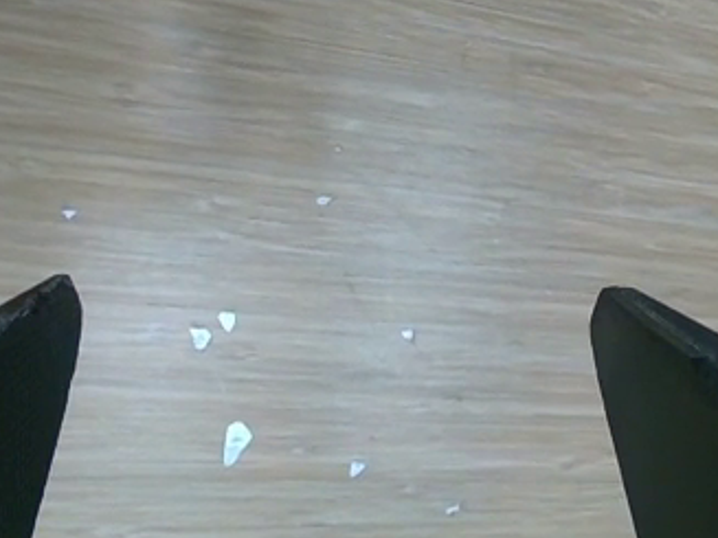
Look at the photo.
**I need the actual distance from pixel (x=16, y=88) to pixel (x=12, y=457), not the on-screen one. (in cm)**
16.4 cm

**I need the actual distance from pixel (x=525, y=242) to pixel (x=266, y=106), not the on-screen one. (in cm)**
11.0 cm

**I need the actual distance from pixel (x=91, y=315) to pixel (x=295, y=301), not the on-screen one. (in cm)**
6.7 cm

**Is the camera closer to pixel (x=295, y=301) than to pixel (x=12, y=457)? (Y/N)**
N

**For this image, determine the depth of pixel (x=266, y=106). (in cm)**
27.6 cm

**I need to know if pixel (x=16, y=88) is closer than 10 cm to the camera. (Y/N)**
N

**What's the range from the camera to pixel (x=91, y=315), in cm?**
27.9 cm

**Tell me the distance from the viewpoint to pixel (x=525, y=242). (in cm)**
31.9 cm

